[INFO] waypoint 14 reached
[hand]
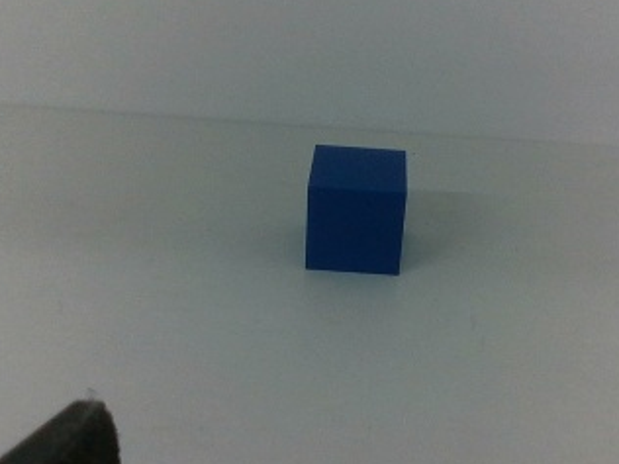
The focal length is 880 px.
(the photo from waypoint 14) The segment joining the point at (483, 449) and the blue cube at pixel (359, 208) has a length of 14.5 centimeters.
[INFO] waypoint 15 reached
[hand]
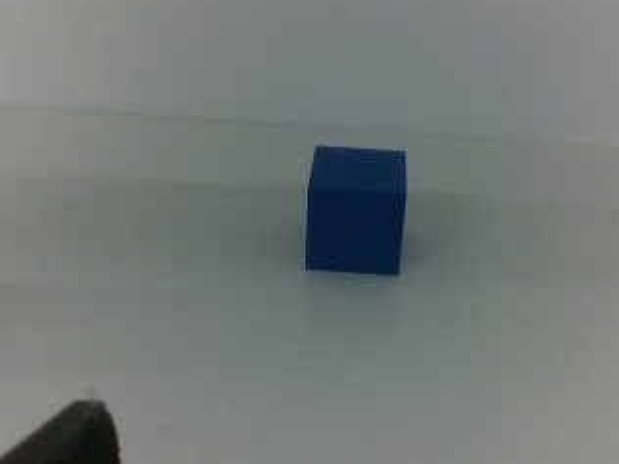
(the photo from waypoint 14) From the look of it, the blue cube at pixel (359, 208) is 45.5 centimeters from the camera.
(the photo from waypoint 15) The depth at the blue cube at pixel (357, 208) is 45.6 centimeters.
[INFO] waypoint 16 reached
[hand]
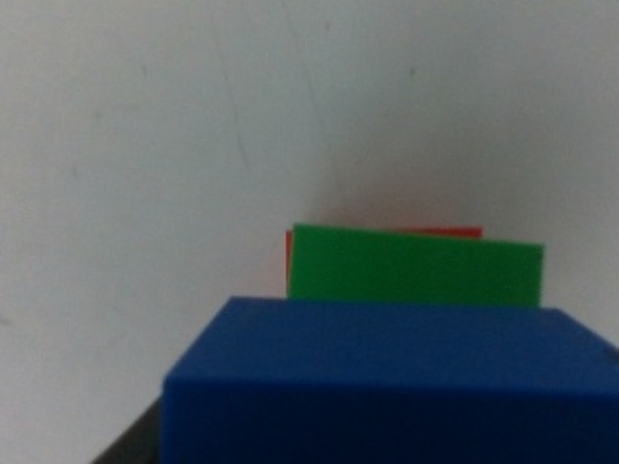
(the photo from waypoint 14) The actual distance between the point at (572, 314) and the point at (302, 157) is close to 22.6 centimeters.
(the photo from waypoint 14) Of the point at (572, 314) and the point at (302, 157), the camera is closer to the point at (572, 314).
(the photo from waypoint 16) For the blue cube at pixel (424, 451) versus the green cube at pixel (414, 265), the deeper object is the green cube.
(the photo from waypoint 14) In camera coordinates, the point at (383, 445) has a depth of 36.1 centimeters.
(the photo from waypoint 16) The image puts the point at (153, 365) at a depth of 26.3 centimeters.
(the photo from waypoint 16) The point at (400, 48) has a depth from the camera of 27.6 centimeters.
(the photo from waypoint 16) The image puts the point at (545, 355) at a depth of 11.2 centimeters.
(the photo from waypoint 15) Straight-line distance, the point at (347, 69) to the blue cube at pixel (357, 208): 20.2 centimeters.
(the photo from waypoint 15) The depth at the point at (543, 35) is 61.0 centimeters.
